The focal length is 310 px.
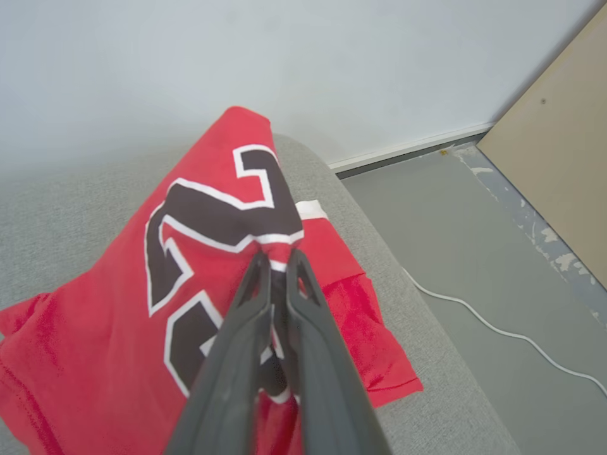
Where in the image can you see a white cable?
[517, 336]

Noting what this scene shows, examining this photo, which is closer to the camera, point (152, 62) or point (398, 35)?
point (152, 62)

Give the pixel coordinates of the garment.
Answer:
(106,304)

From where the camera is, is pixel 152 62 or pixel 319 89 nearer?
pixel 152 62

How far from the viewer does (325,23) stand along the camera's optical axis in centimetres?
42.8

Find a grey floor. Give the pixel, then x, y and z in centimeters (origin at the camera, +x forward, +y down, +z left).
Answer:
(466, 253), at (75.6, 6.2, -39.0)

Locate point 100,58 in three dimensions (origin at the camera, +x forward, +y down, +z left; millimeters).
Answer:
(325, -179, 214)

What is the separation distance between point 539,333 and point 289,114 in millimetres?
707

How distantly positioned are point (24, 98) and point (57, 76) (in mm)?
43

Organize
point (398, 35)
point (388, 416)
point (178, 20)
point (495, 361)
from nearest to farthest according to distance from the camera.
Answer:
1. point (388, 416)
2. point (178, 20)
3. point (398, 35)
4. point (495, 361)

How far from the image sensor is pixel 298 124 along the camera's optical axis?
21.60 inches

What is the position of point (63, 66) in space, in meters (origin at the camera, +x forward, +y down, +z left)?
(0.313, -0.167, 0.246)

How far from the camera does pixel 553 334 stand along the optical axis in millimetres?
685

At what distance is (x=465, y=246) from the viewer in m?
0.766

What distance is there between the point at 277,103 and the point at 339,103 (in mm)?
126

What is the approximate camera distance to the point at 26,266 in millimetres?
209

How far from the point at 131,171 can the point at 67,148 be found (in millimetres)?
170

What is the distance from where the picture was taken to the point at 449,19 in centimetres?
53.6

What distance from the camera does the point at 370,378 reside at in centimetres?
20.2

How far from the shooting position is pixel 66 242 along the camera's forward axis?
226 mm
